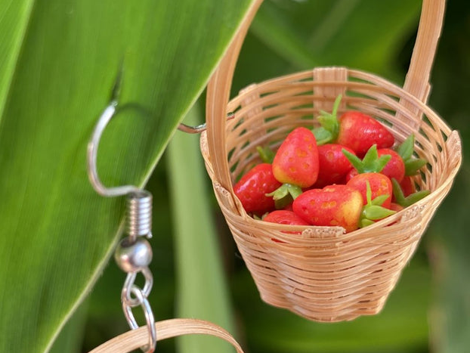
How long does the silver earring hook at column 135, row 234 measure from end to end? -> 2.4 centimetres.
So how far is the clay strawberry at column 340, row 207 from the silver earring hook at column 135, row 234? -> Close to 2.0 centimetres.
